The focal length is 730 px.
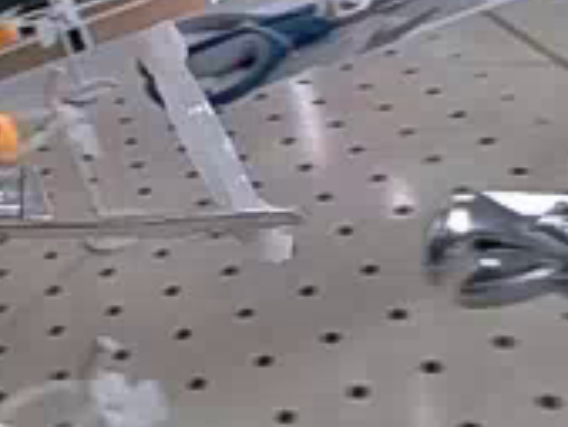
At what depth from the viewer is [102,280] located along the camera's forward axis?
35.7 centimetres

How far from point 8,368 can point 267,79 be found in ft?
0.578

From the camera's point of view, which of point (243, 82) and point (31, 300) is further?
point (31, 300)

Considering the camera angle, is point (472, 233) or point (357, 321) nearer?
point (472, 233)

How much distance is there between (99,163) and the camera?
442 mm

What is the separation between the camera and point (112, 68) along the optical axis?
0.538 meters

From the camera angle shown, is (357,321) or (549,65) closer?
(357,321)

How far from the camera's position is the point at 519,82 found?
42.2cm

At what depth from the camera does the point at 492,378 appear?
11.02 inches

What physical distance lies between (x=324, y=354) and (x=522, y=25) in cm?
27.3

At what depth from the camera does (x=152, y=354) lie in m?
0.314

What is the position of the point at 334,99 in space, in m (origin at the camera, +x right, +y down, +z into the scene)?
(0.028, -0.069, 0.444)

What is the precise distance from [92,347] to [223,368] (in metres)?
0.064

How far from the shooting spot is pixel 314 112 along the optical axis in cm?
43.8

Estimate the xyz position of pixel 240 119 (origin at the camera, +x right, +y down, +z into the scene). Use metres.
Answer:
(-0.028, -0.058, 0.449)

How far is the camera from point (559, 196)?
0.708ft

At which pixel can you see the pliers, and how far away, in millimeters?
(236,58), 332 millimeters

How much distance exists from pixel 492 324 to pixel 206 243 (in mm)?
138
